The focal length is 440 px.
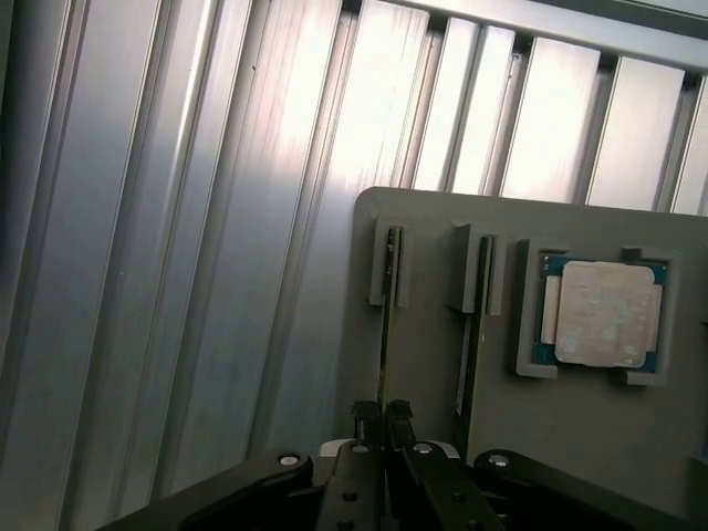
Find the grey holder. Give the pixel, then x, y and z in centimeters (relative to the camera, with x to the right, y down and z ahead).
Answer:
(431, 222), at (3.5, -2.1, 19.1)

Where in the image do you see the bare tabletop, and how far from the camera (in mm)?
(198, 243), 197 mm

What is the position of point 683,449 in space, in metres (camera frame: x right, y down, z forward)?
(0.148, 0.080, 0.193)

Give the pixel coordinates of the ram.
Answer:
[387,315]

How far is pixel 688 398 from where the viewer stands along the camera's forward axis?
0.631 ft

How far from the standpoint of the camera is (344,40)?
0.650ft

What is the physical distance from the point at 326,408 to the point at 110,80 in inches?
7.02

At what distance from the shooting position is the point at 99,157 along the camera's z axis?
0.20 metres

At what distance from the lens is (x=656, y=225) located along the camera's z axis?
0.19 meters

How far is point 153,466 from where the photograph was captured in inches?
7.87

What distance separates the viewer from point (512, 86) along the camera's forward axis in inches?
7.79

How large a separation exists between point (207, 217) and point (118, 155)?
0.160ft

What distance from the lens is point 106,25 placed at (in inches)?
7.63

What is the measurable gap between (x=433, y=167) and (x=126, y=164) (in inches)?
5.45

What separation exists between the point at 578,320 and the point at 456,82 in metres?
0.12

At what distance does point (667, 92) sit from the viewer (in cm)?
19.7

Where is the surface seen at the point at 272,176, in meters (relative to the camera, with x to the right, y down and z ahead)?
(-0.036, -0.043, 0.197)
